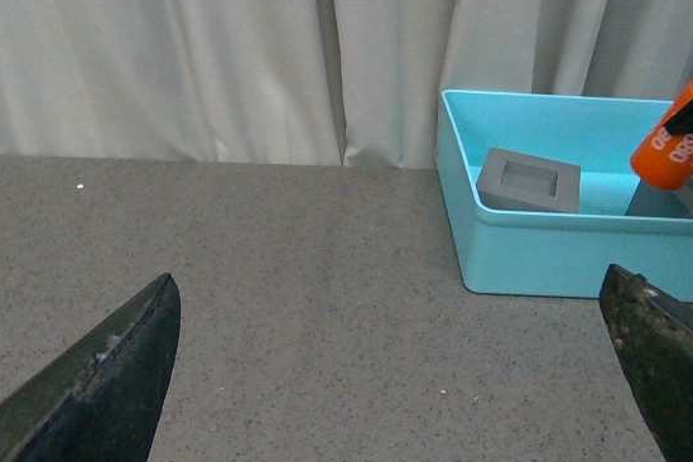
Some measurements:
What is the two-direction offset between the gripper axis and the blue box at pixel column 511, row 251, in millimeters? To line the gripper up with the blue box at pixel column 511, row 251 in its own frame, it should move 139 mm to the right and 190 mm down.
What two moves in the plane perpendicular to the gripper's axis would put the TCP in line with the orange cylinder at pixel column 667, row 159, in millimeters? The alignment correction needed for the orange cylinder at pixel column 667, row 159 in gripper coordinates is 270 mm to the right and 119 mm down.
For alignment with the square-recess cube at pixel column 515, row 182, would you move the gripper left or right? Right!
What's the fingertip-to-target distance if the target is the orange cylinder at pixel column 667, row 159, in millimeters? It's 421 mm.
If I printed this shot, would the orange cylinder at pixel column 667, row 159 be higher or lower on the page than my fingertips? In the shot, the orange cylinder at pixel column 667, row 159 appears higher than the fingertips.
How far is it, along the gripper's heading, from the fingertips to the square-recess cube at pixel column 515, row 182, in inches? Approx. 13.6 in.
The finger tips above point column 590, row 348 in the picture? Yes.
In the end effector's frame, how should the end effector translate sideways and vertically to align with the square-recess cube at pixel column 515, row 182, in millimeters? It's 163 mm to the right and 166 mm down.
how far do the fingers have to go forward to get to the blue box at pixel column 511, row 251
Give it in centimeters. 26.6 cm ahead.
